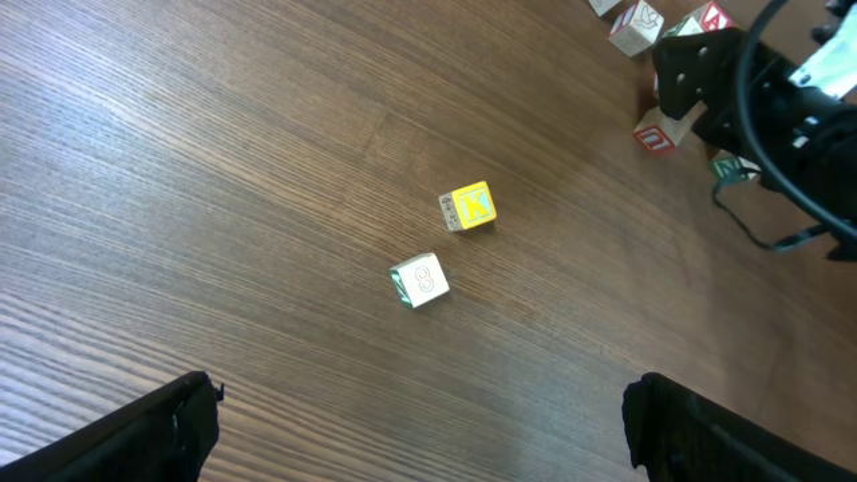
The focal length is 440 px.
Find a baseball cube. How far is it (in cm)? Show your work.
Location: (421, 283)
Endpoints: (398, 290), (442, 270)
Span in the image = sqrt((442 - 398)**2 + (290 - 270)**2) = 48 px
Real span ~ 3.4 cm
Depth = focal length * real span / span in the image = 440 * 3.4 / 48 = 31.2 cm
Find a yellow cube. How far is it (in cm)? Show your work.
Location: (469, 209)
Endpoints: (461, 189), (474, 226)
Span in the image = sqrt((474 - 461)**2 + (226 - 189)**2) = 39 px
Real span ~ 2.9 cm
Depth = focal length * real span / span in the image = 440 * 2.9 / 39 = 32.7 cm
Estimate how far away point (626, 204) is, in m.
0.40
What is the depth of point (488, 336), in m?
0.35
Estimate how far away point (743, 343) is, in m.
0.44
